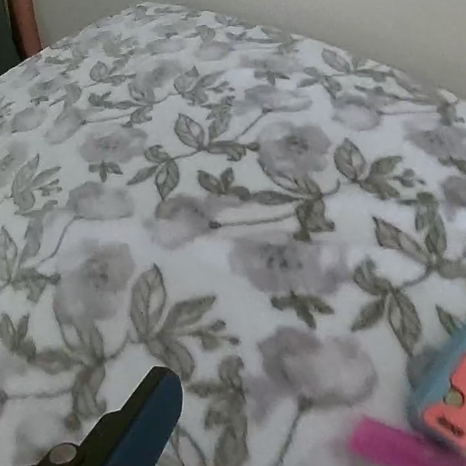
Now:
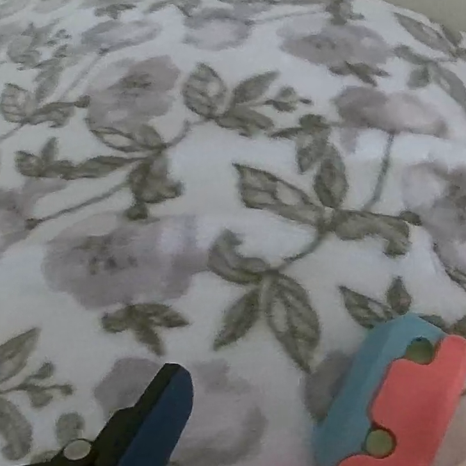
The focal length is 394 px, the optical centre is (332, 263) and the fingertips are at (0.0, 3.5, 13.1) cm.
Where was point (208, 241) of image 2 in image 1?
[354, 263]
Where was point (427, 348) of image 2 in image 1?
out of view
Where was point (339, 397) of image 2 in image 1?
[427, 375]
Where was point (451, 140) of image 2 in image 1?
out of view
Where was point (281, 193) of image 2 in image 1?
[402, 241]
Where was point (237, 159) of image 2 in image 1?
[374, 213]
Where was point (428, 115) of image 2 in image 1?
out of view
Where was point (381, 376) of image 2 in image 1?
[459, 359]
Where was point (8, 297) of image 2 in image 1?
[191, 271]
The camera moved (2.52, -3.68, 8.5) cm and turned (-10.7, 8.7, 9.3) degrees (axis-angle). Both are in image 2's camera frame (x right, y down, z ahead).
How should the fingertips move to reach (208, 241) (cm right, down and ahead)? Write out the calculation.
In image 1: (354, 263)
Lens distortion: small
Corrected for the turn = (354, 263) rotated by (10.7, -8.7, -9.3) degrees = (288, 190)
Parallax in x = 288 - 208 = 80 px
Pixels from centre = 288 - 332 = -44 px
Depth = (focal length * move right - pixels from centre * move ahead) / parallax = (394 * 2.52 - (-44) * 8.5) / 80 = (992.88 - (-374)) / 80 = 1366.88 / 80 = 17.1 cm
Right of the camera ~ -5.6 cm
Down from the camera ~ -1.0 cm
From the fingertips = (right, down, depth) - fingertips = (-5.6, -1.0, 17.1) - (0.0, 3.5, 13.1) = (-5.6, -4.5, 4.0) cm
Between the fingers? no
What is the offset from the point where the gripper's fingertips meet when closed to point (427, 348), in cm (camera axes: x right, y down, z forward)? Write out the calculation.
In image 1: out of view, so can't triangulate
Depth ~ 14.3 cm
Right of the camera ~ 3.6 cm
Down from the camera ~ 3.2 cm
From the fingertips = (right, down, depth) - fingertips = (3.6, 3.2, 14.3) - (0.0, 3.5, 13.1) = (3.6, -0.3, 1.2) cm
Between the fingers? maybe
